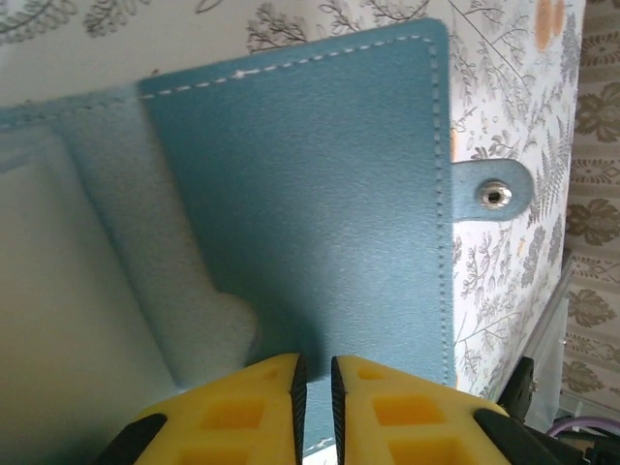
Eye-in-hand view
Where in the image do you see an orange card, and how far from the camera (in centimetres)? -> Can't see any orange card.
What depth would a depth sensor at the camera report for the surface at (237, 280)? [centimetres] -> 9.1
Find the paler pocket page and give the pixel. -> (126, 242)
Checking: how far is the surface at (335, 106) from my camera right now? [centimetres] -> 7.8
